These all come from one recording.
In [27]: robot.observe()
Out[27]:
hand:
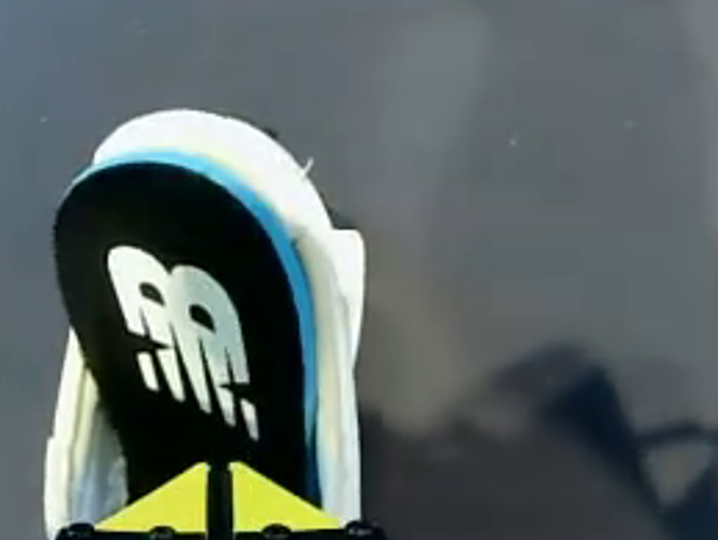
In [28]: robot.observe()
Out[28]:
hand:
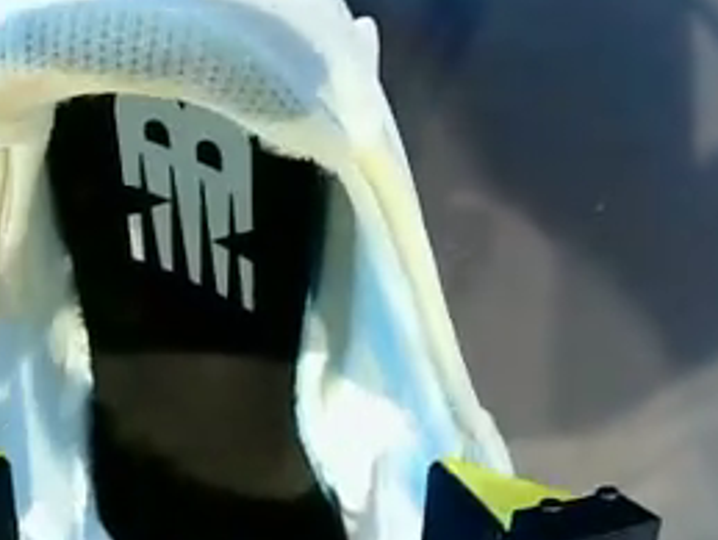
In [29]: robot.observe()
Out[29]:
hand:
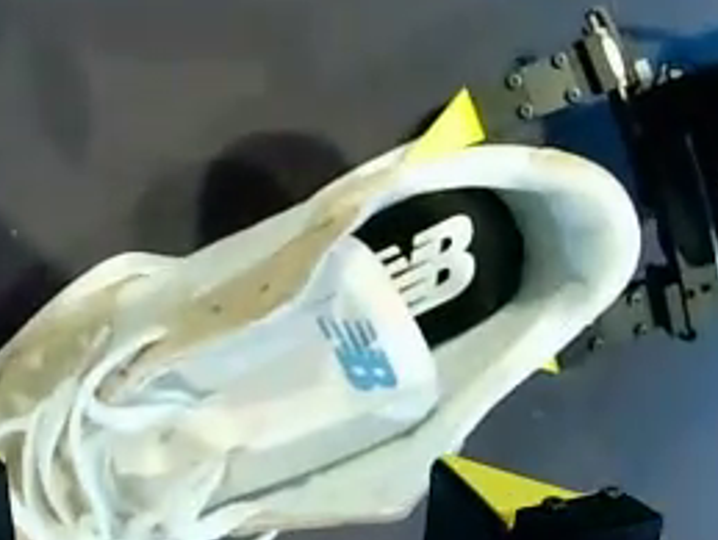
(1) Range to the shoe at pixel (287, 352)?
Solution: Maybe 16.8 centimetres.
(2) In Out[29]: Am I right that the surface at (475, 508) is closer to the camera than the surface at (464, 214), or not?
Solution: yes
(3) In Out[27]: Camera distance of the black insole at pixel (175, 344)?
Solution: Close to 12.7 centimetres.
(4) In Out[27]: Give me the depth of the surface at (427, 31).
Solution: About 25.5 centimetres from the camera.
